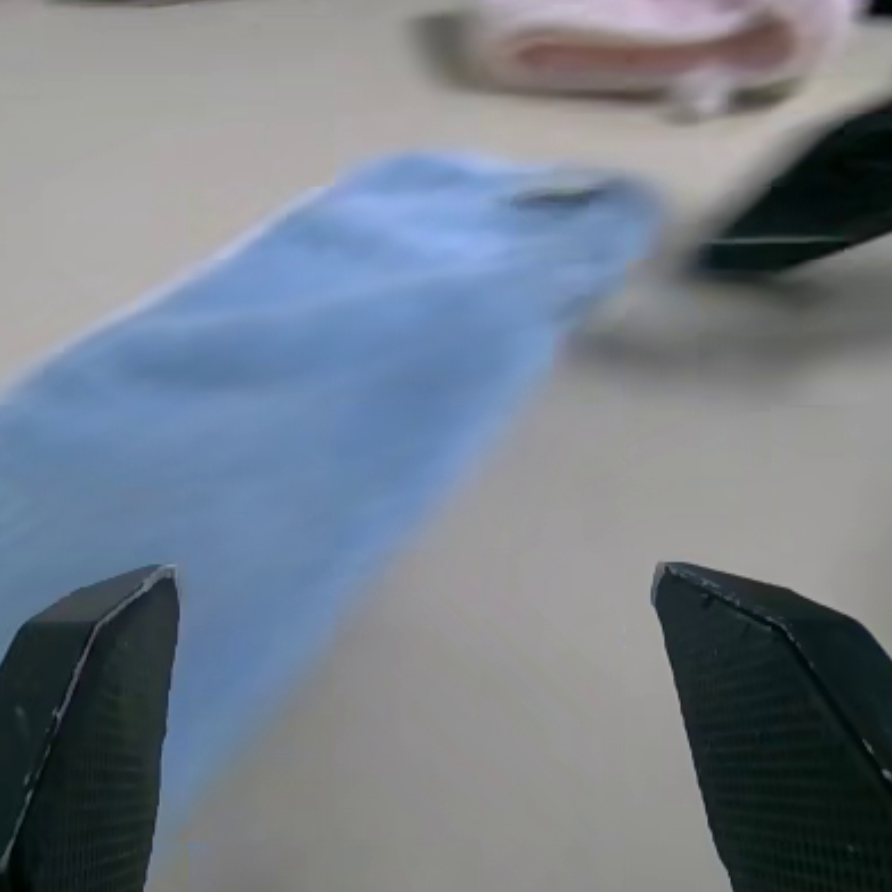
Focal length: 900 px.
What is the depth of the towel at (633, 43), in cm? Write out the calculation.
True span ≈ 16.2 cm
Endpoints: (472, 43), (840, 43)
Span in pixels = 840 - 472 = 368 px
Depth = focal length × true span / span in pixels = 900 × 16.2 / 368 = 39.6 cm
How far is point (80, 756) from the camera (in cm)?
7.0
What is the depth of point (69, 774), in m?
0.067
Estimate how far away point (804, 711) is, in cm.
7.1
